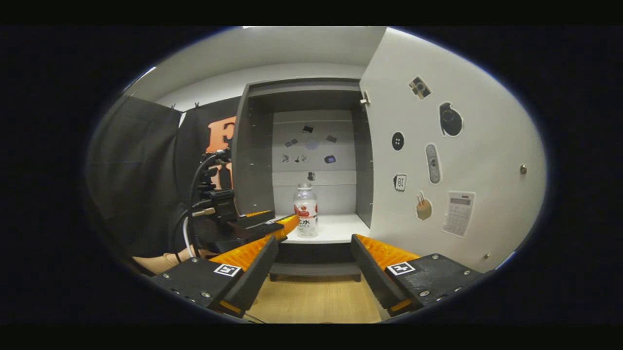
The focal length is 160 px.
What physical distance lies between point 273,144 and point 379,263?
2.490ft

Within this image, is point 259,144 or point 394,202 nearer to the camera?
point 394,202

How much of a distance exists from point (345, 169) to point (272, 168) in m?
0.364

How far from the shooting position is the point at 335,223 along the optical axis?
23.30 inches

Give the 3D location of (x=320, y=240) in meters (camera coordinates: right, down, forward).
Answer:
(0.025, 0.217, 0.444)

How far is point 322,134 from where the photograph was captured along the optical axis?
30.03 inches

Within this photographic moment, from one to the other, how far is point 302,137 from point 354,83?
400mm

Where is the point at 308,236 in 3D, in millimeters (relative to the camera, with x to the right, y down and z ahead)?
(-12, 210, 471)

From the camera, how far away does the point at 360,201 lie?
2.106 feet

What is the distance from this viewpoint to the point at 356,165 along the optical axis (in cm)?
73.0

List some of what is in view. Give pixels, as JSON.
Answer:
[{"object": "wooden table", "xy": [316, 299]}]

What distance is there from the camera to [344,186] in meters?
0.745

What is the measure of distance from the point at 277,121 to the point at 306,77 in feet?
1.101

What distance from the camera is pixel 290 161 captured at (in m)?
0.762

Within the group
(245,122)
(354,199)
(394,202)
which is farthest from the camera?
(354,199)

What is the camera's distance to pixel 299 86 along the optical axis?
48.9cm

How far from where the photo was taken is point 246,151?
47.3cm
